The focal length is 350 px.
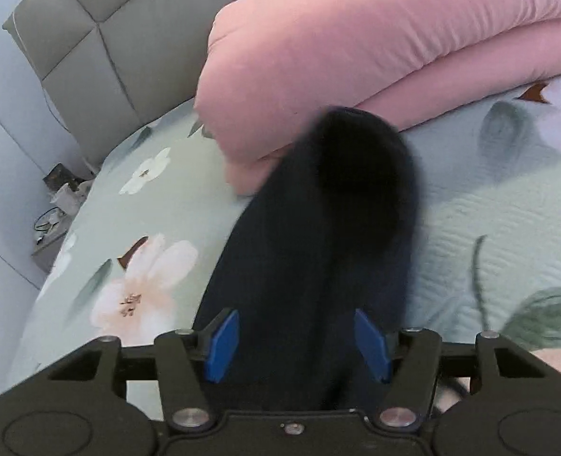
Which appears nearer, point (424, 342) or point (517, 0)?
point (424, 342)

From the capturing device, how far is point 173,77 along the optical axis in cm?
89.2

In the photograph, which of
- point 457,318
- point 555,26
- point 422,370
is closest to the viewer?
point 422,370

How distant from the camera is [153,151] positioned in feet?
2.89

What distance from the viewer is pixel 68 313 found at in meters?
0.56

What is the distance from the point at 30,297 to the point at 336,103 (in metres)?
1.44

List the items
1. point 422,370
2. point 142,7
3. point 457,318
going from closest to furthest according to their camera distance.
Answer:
1. point 422,370
2. point 457,318
3. point 142,7

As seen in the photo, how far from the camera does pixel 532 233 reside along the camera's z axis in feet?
0.89

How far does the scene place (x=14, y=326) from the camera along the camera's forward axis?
107.2 cm

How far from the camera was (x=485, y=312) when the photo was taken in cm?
25.1

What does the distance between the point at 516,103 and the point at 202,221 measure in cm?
50.2

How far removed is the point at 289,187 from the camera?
0.34 meters

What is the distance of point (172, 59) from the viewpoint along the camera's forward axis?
2.815 feet

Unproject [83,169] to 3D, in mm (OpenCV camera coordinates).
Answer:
(-857, -249, 1344)

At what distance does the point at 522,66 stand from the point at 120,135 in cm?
105.9

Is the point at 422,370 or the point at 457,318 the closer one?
the point at 422,370

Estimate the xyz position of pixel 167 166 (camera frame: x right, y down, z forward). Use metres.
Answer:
(-0.257, -0.140, 0.765)

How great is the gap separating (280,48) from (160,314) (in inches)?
14.56

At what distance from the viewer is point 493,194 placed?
32.3 centimetres

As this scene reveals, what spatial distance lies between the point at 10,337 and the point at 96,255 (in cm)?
87.2

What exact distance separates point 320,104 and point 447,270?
9.56 inches

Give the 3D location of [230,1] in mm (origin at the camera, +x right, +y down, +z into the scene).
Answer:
(-135, -575, 759)

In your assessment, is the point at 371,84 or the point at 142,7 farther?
the point at 142,7
